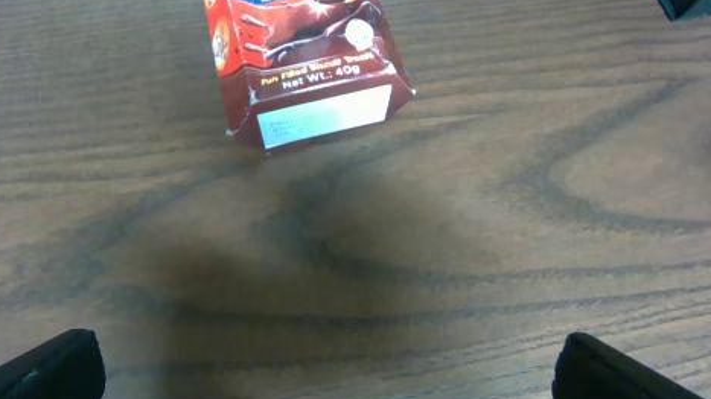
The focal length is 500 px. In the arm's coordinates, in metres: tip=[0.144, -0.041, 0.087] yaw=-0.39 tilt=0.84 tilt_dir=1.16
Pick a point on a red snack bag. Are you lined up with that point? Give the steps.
Red snack bag: pixel (306, 54)
Spot straight below the gripper: (313, 369)
Offset right in the image ≈ -0.006 m
Offset up in the image ≈ 0.114 m
Image right, in the arm's axes = (cos(yaw), sin(yaw)) = (cos(-0.39), sin(-0.39)) = (0.925, -0.380)
Image up, in the arm's axes = (-sin(yaw), cos(yaw)) = (0.380, 0.925)
Move = offset right × image right + offset up × image up = -0.006 × (0.925, -0.380) + 0.114 × (0.380, 0.925) = (0.038, 0.108) m
Target = tip + move = (0.144, -0.041) + (0.038, 0.108) = (0.182, 0.067) m
Length of the move = √(0.038² + 0.108²) = 0.114 m
Lined up (within 0.02 m)? 0.114 ≥ 0.02, so no
